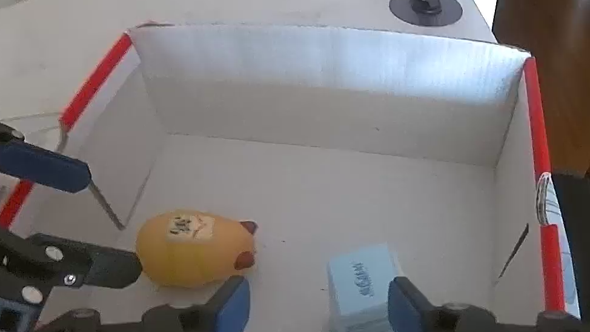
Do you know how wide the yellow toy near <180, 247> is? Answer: ~1.8 in
